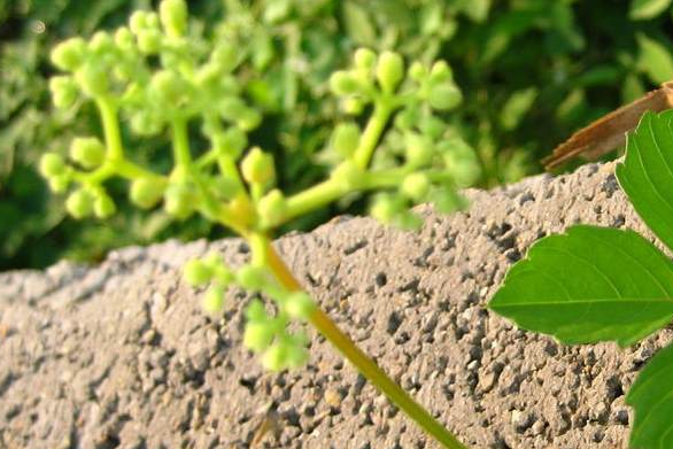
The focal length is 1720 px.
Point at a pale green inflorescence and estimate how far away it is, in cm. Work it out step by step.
Location: (233, 167)
Edge pixels: (57, 105), (470, 184)
Span in the image = √((470 - 57)² + (184 - 105)²) = 420 px
Real span ≈ 4.3 cm
Depth = focal length · real span / span in the image = 1720 · 4.3 / 420 = 17.6 cm
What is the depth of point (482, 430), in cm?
24.6
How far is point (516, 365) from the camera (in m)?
0.25
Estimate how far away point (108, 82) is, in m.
0.18
